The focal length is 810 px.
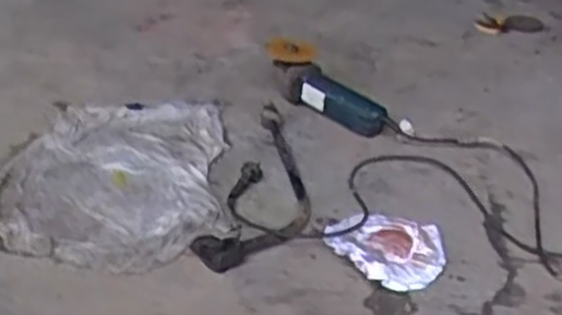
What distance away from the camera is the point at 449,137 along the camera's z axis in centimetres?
150.7

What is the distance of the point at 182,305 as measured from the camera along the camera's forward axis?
3.442 ft

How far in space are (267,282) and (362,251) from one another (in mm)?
137

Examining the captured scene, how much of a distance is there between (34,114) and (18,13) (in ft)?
1.765

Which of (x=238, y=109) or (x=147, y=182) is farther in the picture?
(x=238, y=109)

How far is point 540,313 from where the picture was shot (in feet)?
3.514

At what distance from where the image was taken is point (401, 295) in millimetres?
1075

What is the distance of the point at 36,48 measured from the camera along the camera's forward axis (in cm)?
182.9

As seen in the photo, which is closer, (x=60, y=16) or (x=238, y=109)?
(x=238, y=109)

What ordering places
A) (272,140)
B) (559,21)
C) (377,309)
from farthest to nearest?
(559,21) > (272,140) > (377,309)

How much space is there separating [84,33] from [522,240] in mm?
1165

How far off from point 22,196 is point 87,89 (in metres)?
0.406

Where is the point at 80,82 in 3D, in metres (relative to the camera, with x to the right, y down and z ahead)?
(-0.407, -0.152, 1.670)

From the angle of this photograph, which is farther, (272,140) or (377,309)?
(272,140)

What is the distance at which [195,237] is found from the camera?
1.161 m

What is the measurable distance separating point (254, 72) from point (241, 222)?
55.7 centimetres

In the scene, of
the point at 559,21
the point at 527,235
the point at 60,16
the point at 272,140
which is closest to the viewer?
the point at 527,235

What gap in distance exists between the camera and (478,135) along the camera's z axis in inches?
59.20

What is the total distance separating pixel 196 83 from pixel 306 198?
47.8 cm

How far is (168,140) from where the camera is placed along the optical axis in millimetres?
1459

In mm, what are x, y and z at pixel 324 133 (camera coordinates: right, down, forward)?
(81, -44, 1493)

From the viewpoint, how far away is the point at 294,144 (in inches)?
56.91

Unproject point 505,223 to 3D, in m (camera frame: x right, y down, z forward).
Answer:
(0.353, 0.105, 1.260)
